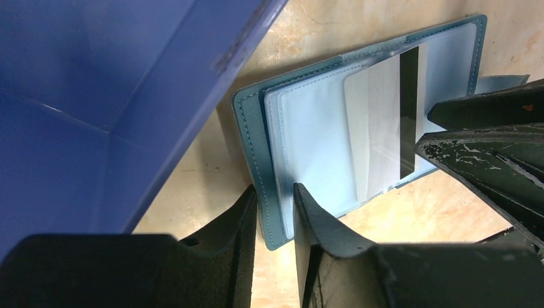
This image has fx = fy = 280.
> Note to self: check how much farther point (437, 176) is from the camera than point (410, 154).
4.1 cm
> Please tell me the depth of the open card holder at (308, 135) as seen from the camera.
13.7 cm
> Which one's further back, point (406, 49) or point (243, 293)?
point (406, 49)
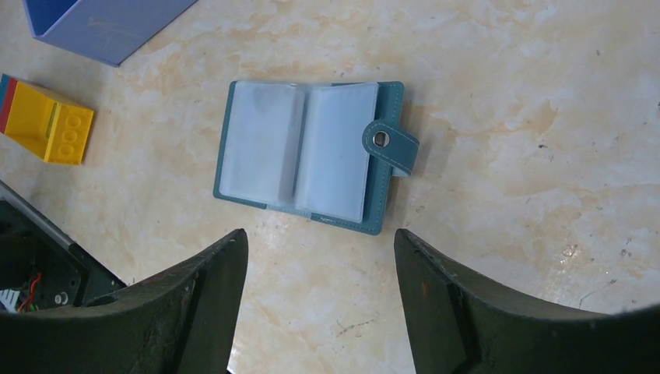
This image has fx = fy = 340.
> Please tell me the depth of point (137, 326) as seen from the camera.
6.1 cm
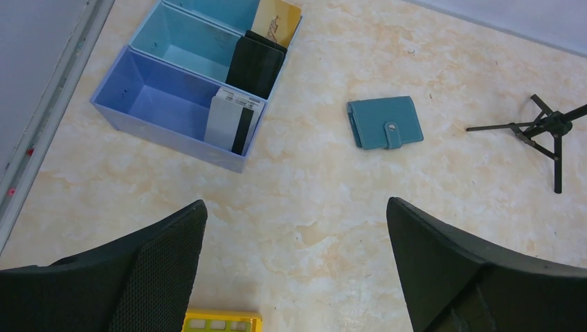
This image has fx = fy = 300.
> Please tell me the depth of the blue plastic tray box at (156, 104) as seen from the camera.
38.1 cm
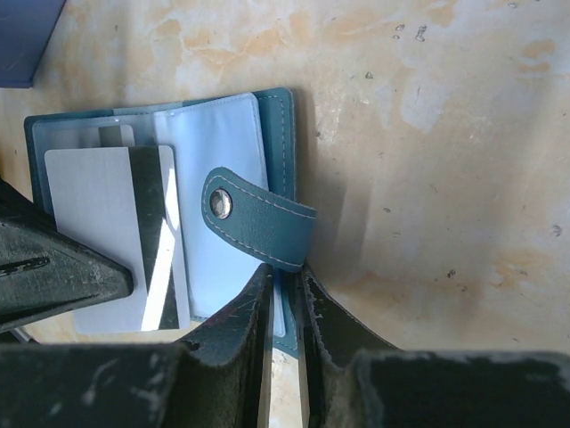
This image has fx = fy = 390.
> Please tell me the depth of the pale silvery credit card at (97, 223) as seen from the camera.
17.5 cm
